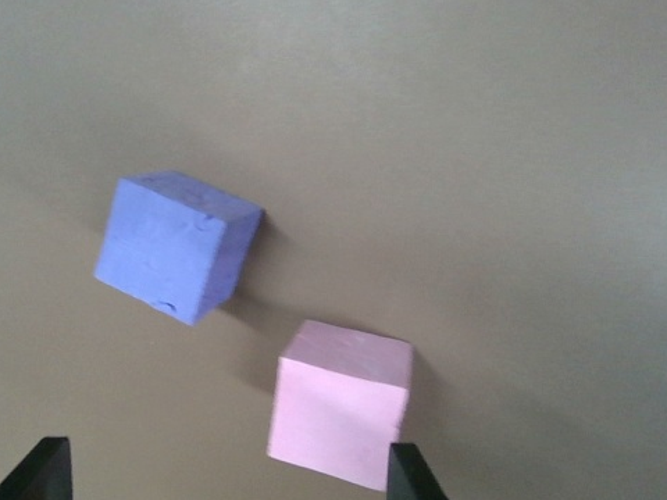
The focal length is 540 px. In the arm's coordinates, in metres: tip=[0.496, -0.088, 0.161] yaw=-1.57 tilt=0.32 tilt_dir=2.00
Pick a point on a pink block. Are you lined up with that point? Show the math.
Pink block: at (345, 379)
Where the gripper would land: (328, 312)
Error right in the picture ~ 0.019 m
Error up in the picture ~ -0.015 m
Picture right, in the arm's axes = (cos(yaw), sin(yaw)) = (cos(-1.57), sin(-1.57)) = (0.001, -1.000)
Picture up, in the arm's axes = (-sin(yaw), cos(yaw)) = (1.000, 0.001)
Move = error right * picture right + error up * picture up = 0.019 * (0.001, -1.000) + (-0.015) * (1.000, 0.001) = (-0.015, -0.019) m
Goal = tip + move = (0.496, -0.088) + (-0.015, -0.019) = (0.481, -0.107) m
Distance to move = sqrt((-0.015)**2 + (-0.019)**2) = 0.024 m
Lined up (within 0.02 m)? 0.024 >= 0.02, so no
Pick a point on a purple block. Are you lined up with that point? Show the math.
Purple block: at (178, 234)
Where the gripper would land: (328, 312)
Error right in the picture ~ -0.066 m
Error up in the picture ~ 0.055 m
Picture right, in the arm's axes = (cos(yaw), sin(yaw)) = (cos(-1.57), sin(-1.57)) = (0.001, -1.000)
Picture up, in the arm's axes = (-sin(yaw), cos(yaw)) = (1.000, 0.001)
Move = error right * picture right + error up * picture up = -0.066 * (0.001, -1.000) + 0.055 * (1.000, 0.001) = (0.055, 0.066) m
Goal = tip + move = (0.496, -0.088) + (0.055, 0.066) = (0.551, -0.022) m
Distance to move = sqrt(0.055**2 + 0.066**2) = 0.086 m
Lined up (within 0.02 m)? 0.086 >= 0.02, so no
